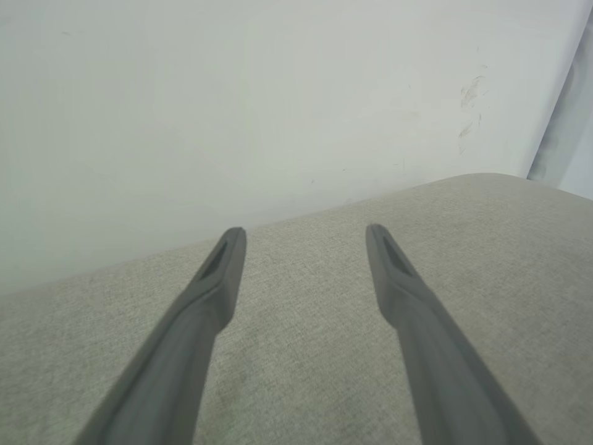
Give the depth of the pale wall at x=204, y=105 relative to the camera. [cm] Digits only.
38.0
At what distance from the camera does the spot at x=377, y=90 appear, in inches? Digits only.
19.8
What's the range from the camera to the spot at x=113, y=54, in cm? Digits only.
31.5
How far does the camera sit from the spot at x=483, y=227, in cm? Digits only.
30.2
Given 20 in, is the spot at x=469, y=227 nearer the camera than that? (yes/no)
Yes
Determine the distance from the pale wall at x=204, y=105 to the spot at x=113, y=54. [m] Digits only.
0.103
